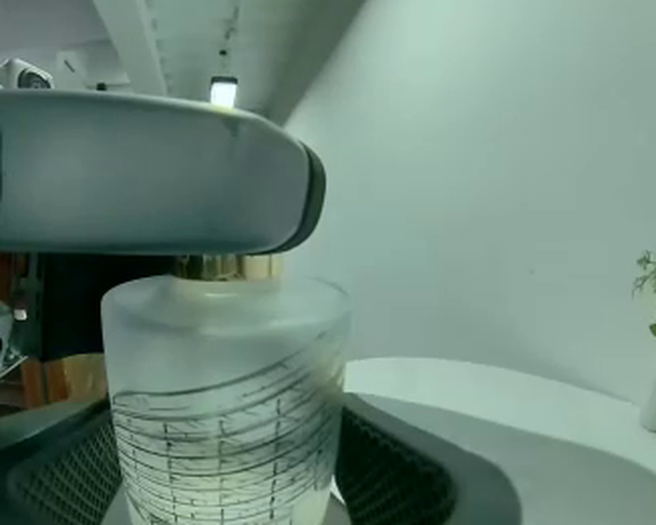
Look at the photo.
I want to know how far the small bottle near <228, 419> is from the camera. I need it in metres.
I'd estimate 0.064 metres.
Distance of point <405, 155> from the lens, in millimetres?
Estimated at 1231 millimetres.
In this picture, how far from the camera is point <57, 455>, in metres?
About 0.045 metres.
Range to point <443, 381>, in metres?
It's about 0.717 metres away.
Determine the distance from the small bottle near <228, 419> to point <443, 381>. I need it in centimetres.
roughly 75.5 centimetres
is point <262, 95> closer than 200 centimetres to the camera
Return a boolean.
false
